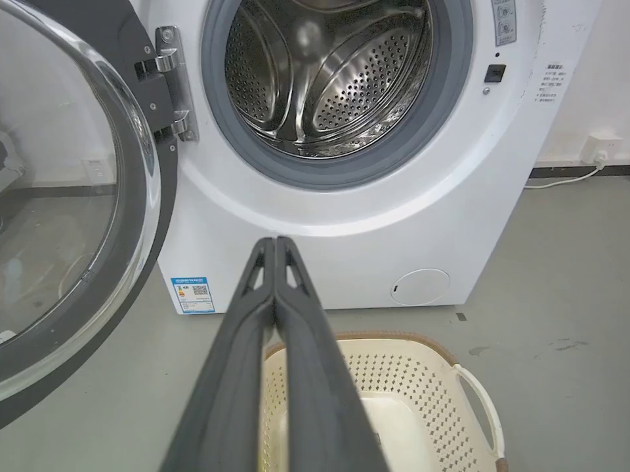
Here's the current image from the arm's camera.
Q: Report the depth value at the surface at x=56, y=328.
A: 270mm.
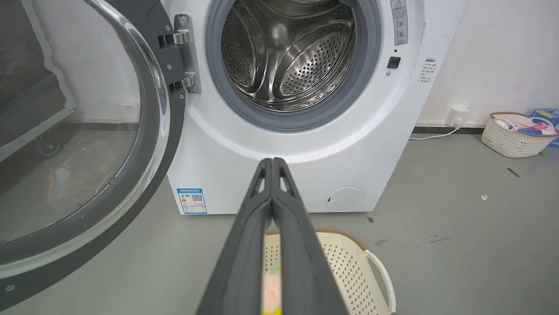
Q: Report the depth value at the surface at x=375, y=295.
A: 396mm.
